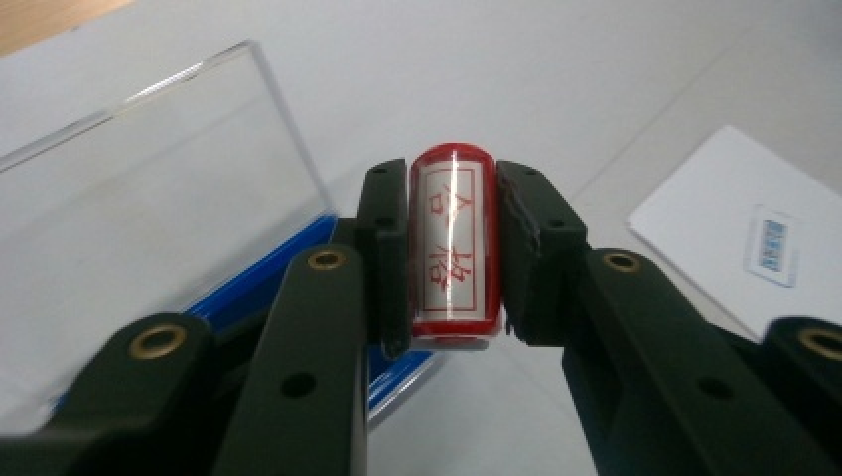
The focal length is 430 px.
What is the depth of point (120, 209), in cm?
22.1
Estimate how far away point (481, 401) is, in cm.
18.9
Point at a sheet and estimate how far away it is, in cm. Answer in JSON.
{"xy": [733, 238], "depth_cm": 22.9}
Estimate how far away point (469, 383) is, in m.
0.192
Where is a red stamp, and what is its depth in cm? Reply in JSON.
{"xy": [453, 242], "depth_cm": 10.2}
